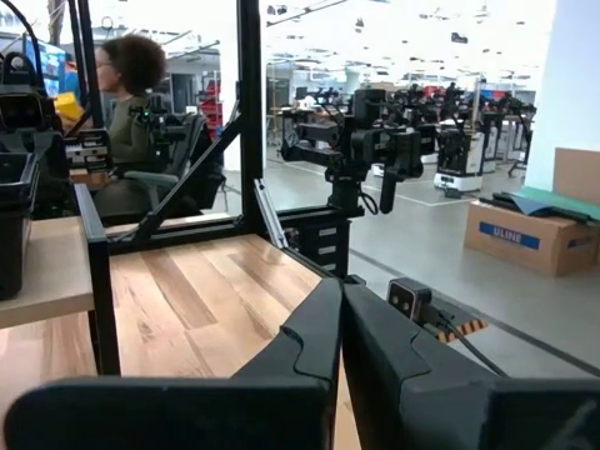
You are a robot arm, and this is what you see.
<question>Estimate depth: the spot at pixel (188, 143). Give it in m.</question>
<answer>1.66 m</answer>
<question>Of the two, the spot at pixel (590, 244) and the spot at pixel (96, 283), which is closest to the camera?</question>
<answer>the spot at pixel (96, 283)</answer>
<question>How far into the scene is the spot at pixel (555, 306), counting from the camera? Give it in m.</question>
<answer>2.32 m</answer>
<question>Which of the spot at pixel (449, 248) or the spot at pixel (9, 293) is the shorter distance from the camera?</question>
<answer>the spot at pixel (9, 293)</answer>
<question>Tell me the distance from the viewpoint to the spot at pixel (599, 319). Give it in m.</question>
<answer>2.18 m</answer>
